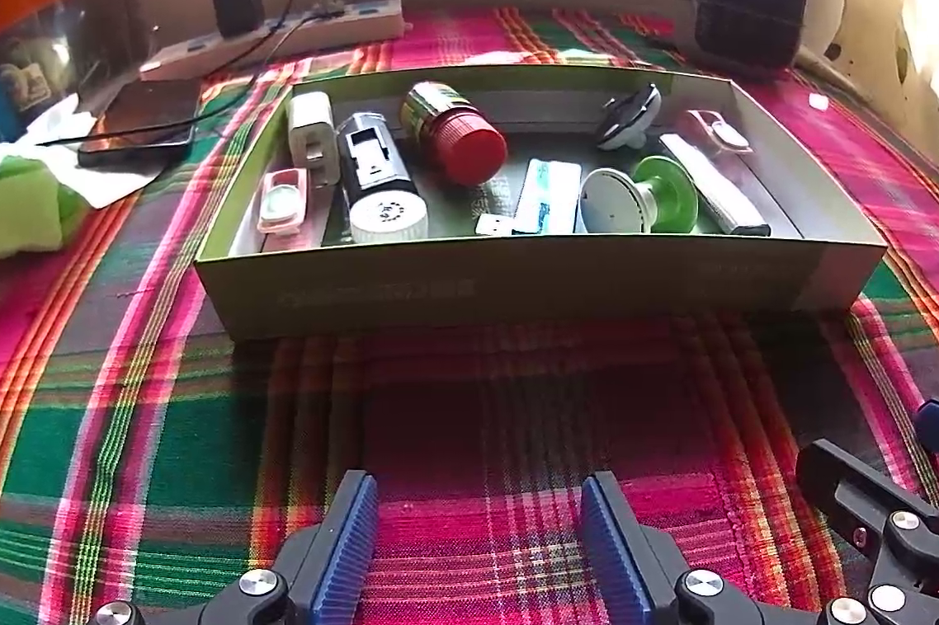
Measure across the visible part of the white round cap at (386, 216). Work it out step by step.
True size ≈ 2.7 cm
Edge pixels: (349, 220), (426, 213)
Size in pixels = √((426 − 349)² + (220 − 213)²) = 77 px
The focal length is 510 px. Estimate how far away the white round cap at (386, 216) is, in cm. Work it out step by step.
Depth = focal length × true size ÷ size in pixels = 510 × 2.7 ÷ 77 = 17.9 cm
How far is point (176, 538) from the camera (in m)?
0.116
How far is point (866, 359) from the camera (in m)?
0.154
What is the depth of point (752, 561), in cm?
11.2
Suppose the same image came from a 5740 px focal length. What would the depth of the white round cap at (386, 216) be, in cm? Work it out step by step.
Depth = focal length × true size ÷ size in pixels = 5740 × 2.7 ÷ 77 = 201.3 cm
